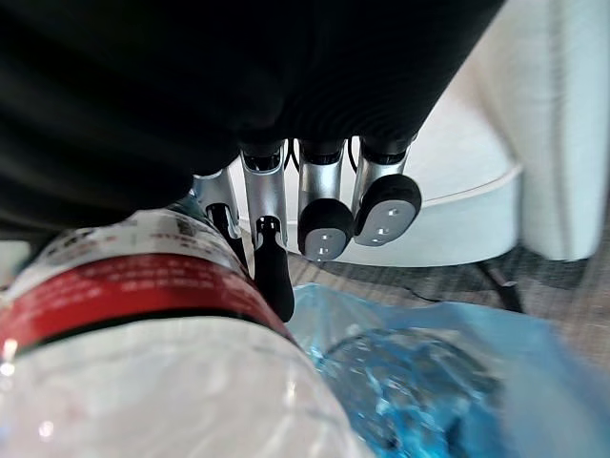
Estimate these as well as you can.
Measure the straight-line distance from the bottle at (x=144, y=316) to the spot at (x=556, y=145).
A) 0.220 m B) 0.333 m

B) 0.333 m

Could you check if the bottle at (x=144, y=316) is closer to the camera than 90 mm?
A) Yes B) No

A) Yes

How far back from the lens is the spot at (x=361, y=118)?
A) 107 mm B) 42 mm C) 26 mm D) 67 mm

D) 67 mm

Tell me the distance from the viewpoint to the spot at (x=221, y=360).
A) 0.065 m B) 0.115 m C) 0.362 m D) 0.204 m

A) 0.065 m

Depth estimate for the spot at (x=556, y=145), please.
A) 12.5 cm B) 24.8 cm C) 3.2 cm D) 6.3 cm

B) 24.8 cm

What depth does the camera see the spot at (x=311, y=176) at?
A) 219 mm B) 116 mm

B) 116 mm

